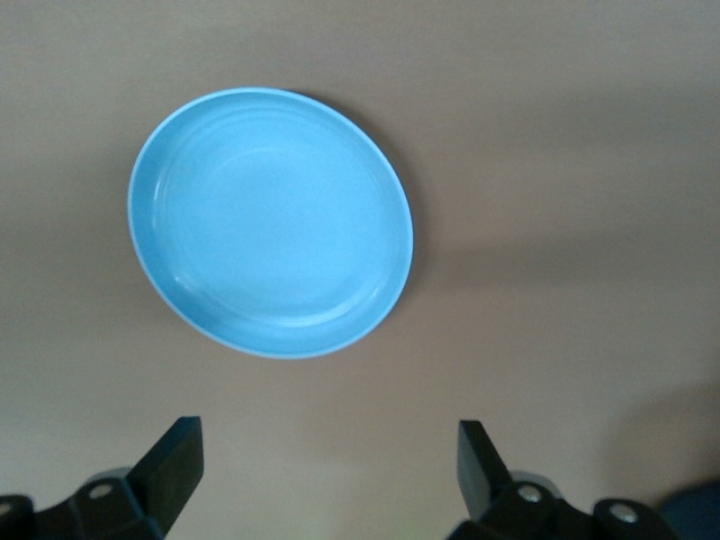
Checking point <357, 351> against point <152, 95>, the farther from the camera turns out to be point <357, 351>.
In this image, the depth of point <371, 502> is roughly 0.452 meters.
Measured from the camera, point <631, 461> is 0.395 meters away.
